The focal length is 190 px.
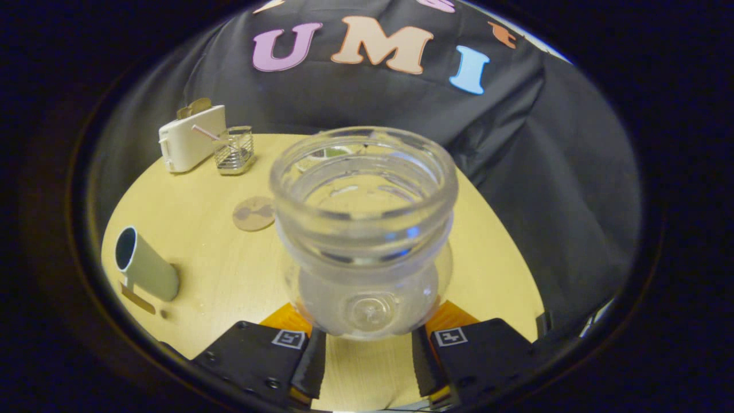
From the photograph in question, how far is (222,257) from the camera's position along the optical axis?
20.5 cm

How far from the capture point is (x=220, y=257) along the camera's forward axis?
0.204m

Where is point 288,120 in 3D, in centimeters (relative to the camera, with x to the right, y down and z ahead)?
(-34.1, -44.1, 62.5)

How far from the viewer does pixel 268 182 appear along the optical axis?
1.107ft

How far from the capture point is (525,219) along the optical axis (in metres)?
0.581

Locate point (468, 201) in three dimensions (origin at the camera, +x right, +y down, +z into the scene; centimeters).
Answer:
(25.1, -3.9, 44.3)

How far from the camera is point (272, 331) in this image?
2.52 inches

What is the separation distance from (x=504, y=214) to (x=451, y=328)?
0.828m

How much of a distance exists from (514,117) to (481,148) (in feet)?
0.924

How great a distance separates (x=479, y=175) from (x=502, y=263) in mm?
574

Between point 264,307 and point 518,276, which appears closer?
point 264,307

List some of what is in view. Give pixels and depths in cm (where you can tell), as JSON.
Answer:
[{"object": "wooden table", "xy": [229, 276], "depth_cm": 19.0}, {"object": "round brown coaster", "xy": [253, 213], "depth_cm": 27.2}, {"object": "wire basket", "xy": [235, 149]}, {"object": "white toaster", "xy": [192, 137]}, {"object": "pale green cup", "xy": [146, 267]}, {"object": "clear glass bottle", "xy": [363, 229]}]

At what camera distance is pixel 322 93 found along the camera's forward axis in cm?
55.7

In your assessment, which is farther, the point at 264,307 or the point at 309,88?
the point at 309,88

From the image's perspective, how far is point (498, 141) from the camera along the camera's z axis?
2.028 feet

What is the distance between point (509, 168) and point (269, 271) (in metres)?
0.906

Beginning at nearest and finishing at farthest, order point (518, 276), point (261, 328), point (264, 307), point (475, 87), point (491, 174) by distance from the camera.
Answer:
point (261, 328)
point (264, 307)
point (518, 276)
point (475, 87)
point (491, 174)

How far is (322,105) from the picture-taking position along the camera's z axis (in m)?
0.593
